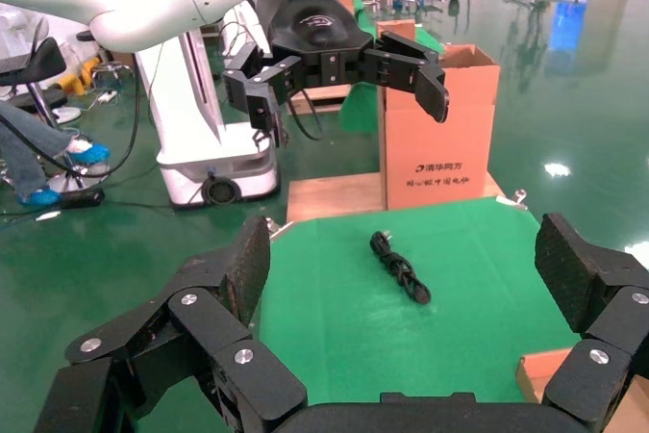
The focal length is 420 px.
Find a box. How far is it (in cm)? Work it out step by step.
Pixel: (436, 153)
Endpoints: (383, 128), (491, 125)
Size in pixels = sqrt((491 - 383)**2 + (128 - 125)**2) = 108 px
True size ~ 42.4 cm
Depth = focal length * true size / size in pixels = 420 * 42.4 / 108 = 164.9 cm
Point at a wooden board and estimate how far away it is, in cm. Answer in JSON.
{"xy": [337, 196], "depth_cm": 244.3}
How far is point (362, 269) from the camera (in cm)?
84.3
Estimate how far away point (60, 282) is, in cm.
202.8
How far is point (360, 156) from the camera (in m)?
2.87
